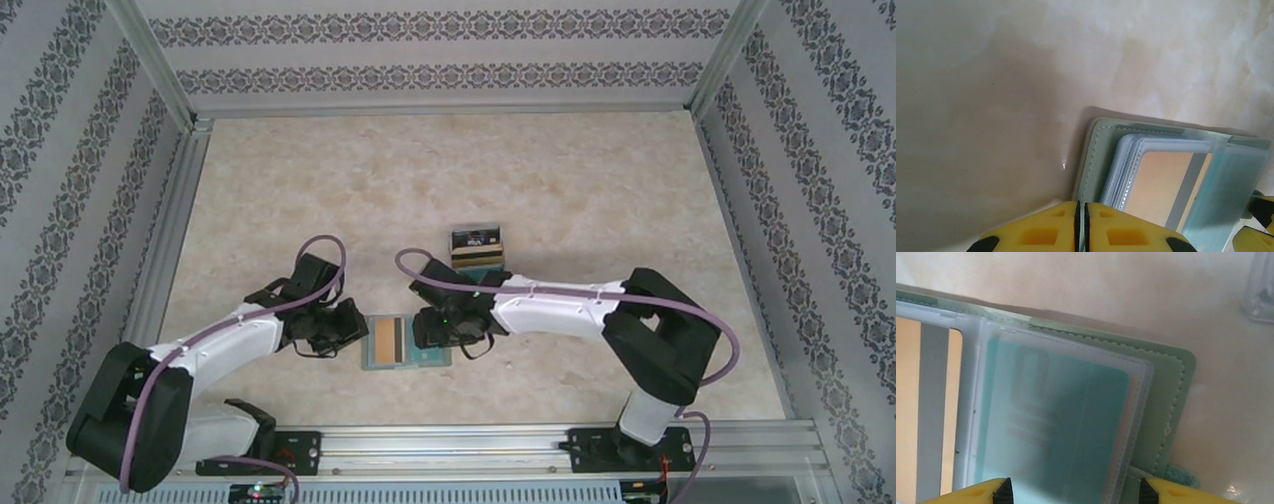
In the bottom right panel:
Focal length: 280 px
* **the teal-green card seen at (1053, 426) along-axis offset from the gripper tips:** 19 mm
